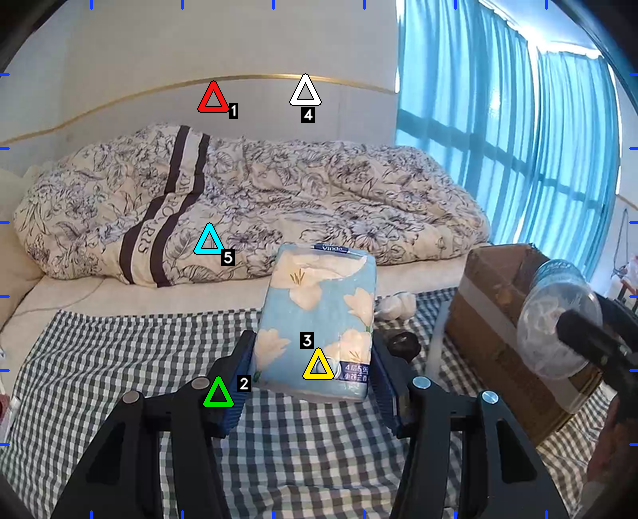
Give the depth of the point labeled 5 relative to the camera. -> Approximately 49.3 cm.
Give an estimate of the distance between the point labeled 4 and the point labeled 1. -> Best guess: 44.9 cm.
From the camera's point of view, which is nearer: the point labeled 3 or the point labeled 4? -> The point labeled 3 is in front.
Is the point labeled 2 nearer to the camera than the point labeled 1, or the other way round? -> It's the point labeled 2.
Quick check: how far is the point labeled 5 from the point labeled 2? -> ~47.1 cm
